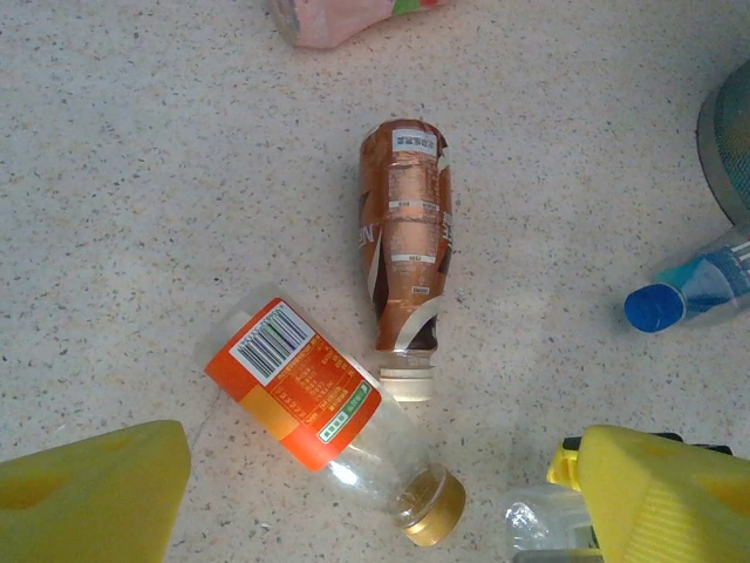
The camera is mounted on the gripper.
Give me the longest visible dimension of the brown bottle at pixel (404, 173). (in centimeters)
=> around 16.3 centimeters
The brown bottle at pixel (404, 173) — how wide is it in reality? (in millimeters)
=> Something like 50 millimeters.
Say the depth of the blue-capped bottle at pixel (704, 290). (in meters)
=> Its depth is about 0.310 meters.
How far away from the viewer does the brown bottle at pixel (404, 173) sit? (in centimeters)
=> That's 26.4 centimeters.
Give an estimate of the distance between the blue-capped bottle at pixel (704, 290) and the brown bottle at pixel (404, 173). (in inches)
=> approx 8.9 inches
